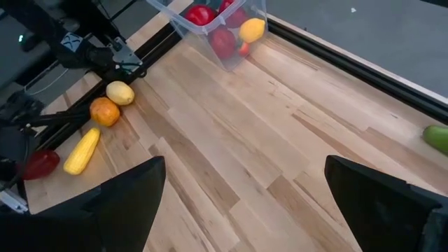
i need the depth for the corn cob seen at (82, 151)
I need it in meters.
Roughly 0.533 m.

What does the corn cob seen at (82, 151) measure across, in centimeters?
Roughly 4.3 cm.

